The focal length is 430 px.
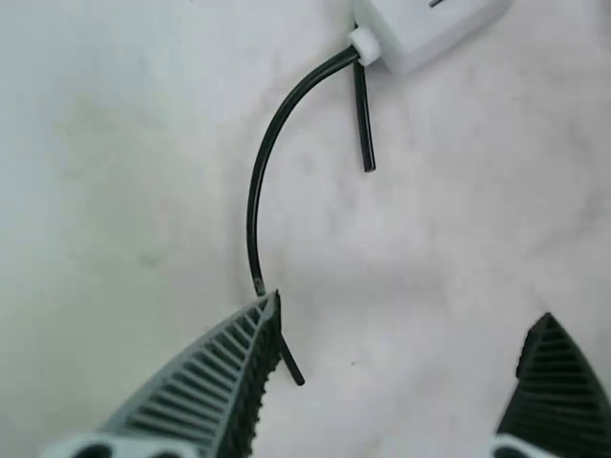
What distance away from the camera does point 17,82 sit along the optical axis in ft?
0.591

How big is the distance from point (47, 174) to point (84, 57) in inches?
1.95

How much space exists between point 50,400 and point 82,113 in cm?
11.6

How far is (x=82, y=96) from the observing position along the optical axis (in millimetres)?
174

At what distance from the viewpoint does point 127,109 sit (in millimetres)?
170

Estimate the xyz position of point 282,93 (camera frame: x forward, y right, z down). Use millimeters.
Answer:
(158, -8, -50)

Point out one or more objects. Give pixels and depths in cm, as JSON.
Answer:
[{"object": "white block", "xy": [425, 25], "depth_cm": 12.8}]

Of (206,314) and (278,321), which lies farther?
(206,314)

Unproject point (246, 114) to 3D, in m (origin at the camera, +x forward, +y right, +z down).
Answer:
(0.160, -0.021, -0.043)

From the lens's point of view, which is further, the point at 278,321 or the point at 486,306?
the point at 486,306

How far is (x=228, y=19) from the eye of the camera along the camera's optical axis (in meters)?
0.163

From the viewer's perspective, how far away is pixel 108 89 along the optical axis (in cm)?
17.2

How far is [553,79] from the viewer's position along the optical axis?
14.0cm

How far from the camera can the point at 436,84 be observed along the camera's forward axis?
147 mm

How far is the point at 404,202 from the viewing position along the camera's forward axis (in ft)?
0.486

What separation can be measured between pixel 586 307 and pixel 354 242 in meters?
0.075

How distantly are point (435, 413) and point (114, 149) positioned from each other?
0.153 meters
